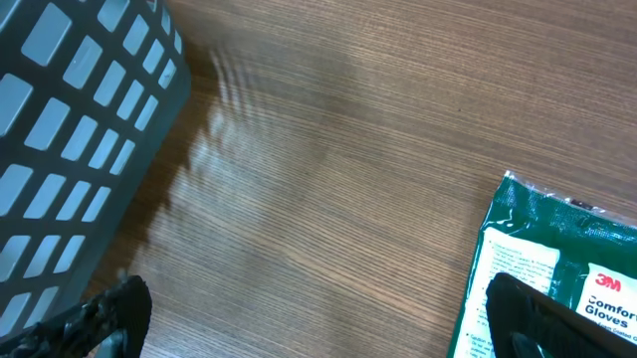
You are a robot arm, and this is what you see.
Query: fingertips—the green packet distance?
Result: It measures 22.2 cm.
